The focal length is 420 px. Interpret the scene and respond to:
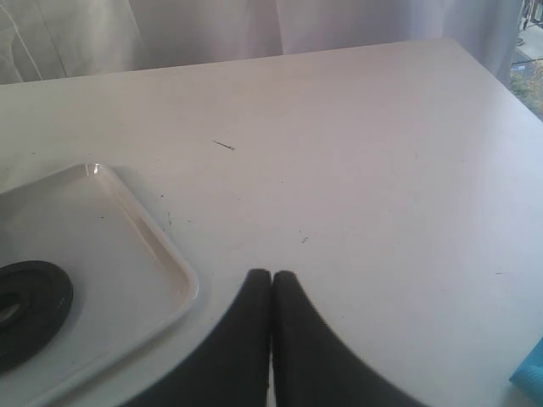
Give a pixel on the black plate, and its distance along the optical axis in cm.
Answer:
[30, 309], 29.7 cm

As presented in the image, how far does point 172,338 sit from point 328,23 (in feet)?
1.751

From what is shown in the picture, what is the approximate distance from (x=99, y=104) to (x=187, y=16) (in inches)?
7.46

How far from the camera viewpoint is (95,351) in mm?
282

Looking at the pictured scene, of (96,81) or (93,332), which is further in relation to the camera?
(96,81)

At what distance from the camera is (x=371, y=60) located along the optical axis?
1.935 feet

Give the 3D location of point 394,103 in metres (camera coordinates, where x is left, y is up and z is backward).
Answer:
(-0.143, 0.099, -0.487)

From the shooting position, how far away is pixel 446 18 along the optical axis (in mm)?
640

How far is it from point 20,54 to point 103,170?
0.376 meters

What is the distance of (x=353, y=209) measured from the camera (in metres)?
0.353

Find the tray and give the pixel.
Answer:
(137, 228)

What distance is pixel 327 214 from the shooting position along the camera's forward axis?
353 millimetres

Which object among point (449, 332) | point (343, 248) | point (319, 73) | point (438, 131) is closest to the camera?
point (449, 332)

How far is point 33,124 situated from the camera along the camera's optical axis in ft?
1.922

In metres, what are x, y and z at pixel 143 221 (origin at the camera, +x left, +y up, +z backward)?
(0.113, -0.030, -0.375)

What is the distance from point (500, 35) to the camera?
65.2 centimetres

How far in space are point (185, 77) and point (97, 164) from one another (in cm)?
23.9

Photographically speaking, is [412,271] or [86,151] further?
[86,151]

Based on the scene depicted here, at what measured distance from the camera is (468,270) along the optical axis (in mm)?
287
